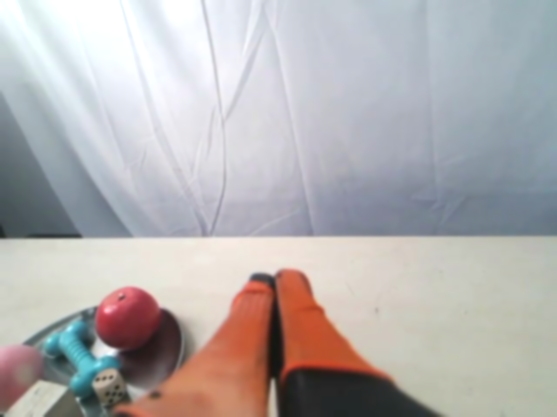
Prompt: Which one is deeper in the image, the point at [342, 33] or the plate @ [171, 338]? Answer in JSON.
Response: {"estimate": "point at [342, 33]"}

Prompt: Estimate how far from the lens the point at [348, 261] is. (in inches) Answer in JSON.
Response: {"estimate_in": 26.2}

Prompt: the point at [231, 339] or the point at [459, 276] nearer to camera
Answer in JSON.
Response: {"estimate": "point at [231, 339]"}

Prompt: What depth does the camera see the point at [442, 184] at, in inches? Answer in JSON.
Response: {"estimate_in": 30.4}

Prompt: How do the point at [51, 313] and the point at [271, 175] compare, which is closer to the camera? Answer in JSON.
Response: {"estimate": "point at [51, 313]"}

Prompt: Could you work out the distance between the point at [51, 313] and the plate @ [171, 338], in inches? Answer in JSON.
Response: {"estimate_in": 10.0}

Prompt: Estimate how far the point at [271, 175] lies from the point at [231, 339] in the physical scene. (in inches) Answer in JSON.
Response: {"estimate_in": 31.7}

